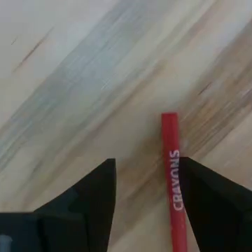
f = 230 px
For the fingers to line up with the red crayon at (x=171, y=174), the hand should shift 1.3 centimeters to the right.
